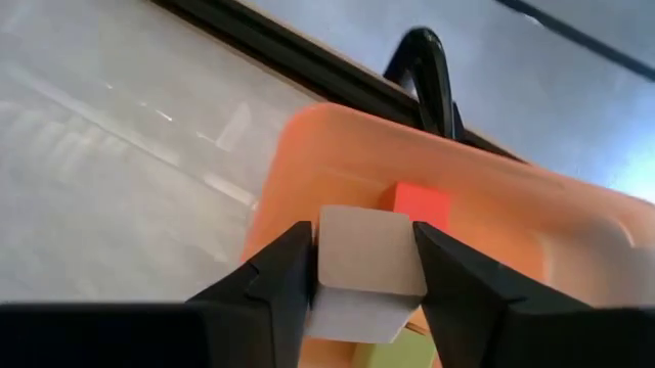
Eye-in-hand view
<question>Distance of the red block near [422, 204] from the lens, in millimetres? Format: JSON</question>
<answer>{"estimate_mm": 182}</answer>
<question>Is the separation between the point at [236, 109] and the camera under 540 mm? Format: JSON</question>
<answer>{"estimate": true}</answer>
<question>How far is the red block near [422, 204] from the pale tan cube block near [364, 260], in millimetres? Format: JSON</question>
<answer>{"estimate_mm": 99}</answer>
<question>Of the pale tan cube block near [364, 260] and the point at [420, 58], which sits deeper in the scene? Format: JSON</question>
<answer>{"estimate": "point at [420, 58]"}</answer>
<question>Of the point at [31, 104] and the point at [445, 273], which has the smaller depth? Format: JSON</question>
<answer>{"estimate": "point at [445, 273]"}</answer>
<question>The point at [504, 191] or the point at [280, 97], which one's closer? Format: JSON</question>
<answer>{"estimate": "point at [504, 191]"}</answer>
<question>What's the depth of the point at [626, 281] in this frame, in millimetres? Format: JSON</question>
<answer>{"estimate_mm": 177}</answer>
